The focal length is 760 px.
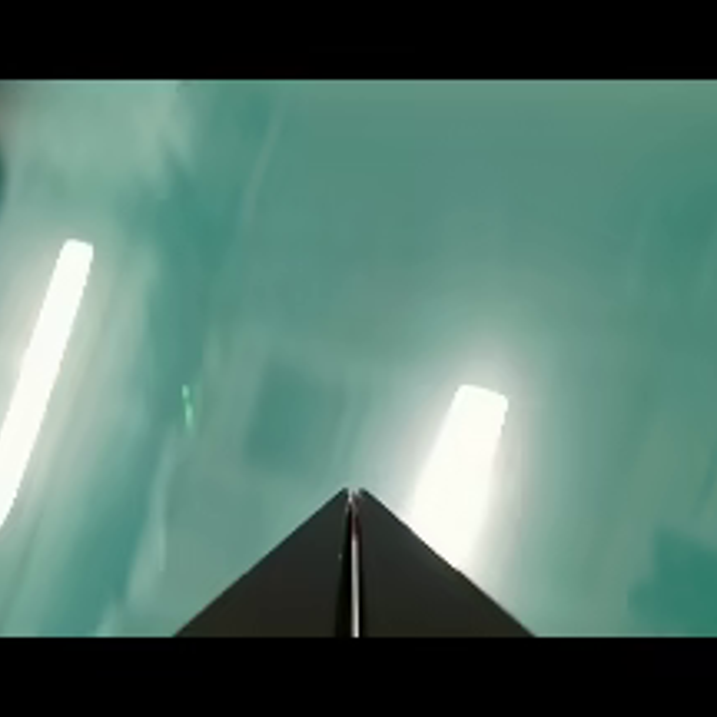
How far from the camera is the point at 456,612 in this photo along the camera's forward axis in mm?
111

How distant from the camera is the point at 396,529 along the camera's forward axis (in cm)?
14.6

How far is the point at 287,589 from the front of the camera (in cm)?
11.4

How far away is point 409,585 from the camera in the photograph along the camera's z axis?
0.120m

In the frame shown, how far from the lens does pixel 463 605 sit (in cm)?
11.3
